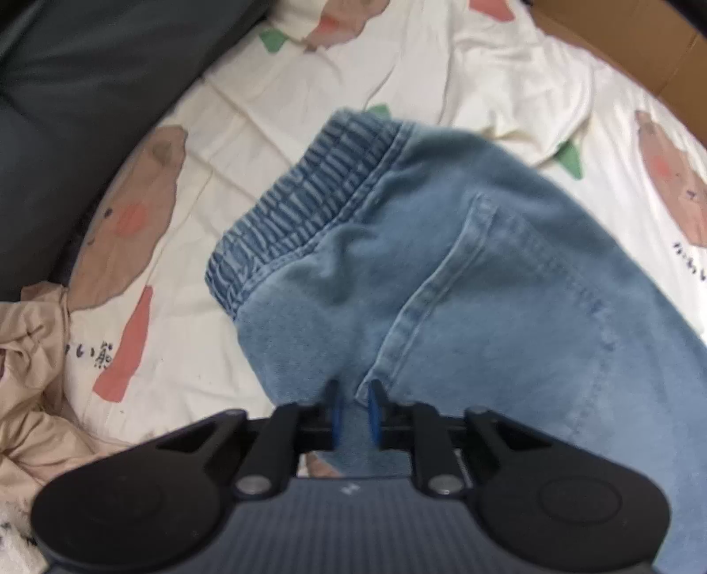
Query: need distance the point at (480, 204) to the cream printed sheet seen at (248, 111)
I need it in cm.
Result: 21.0 cm
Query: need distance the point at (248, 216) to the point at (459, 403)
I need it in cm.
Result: 15.3 cm
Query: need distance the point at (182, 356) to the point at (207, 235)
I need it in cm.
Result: 8.8 cm
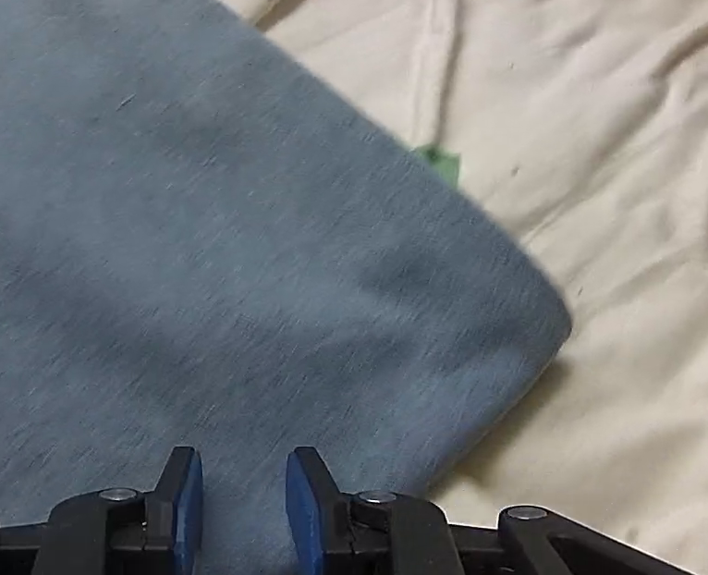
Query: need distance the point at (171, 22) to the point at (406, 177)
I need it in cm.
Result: 11.6 cm
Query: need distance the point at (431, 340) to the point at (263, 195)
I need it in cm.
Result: 7.1 cm
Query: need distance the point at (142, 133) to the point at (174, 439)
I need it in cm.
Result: 11.2 cm
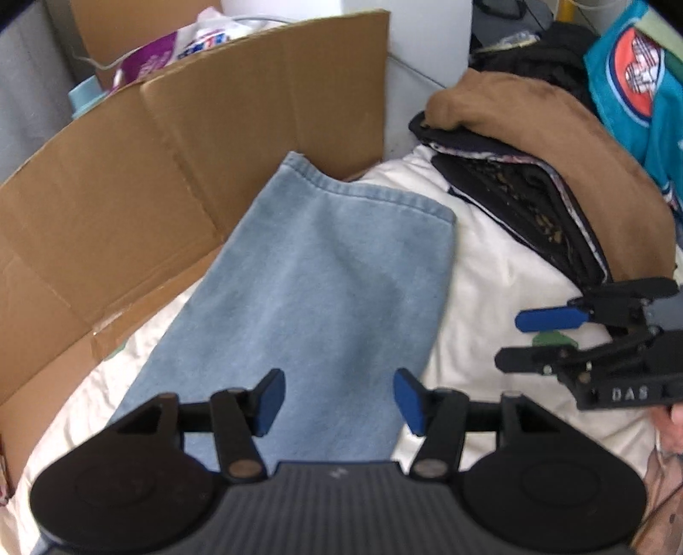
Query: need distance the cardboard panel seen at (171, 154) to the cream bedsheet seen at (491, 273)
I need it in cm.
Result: 29.3 cm
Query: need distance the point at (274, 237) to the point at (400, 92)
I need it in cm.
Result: 23.1 cm
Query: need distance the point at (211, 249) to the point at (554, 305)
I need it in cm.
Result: 33.7 cm
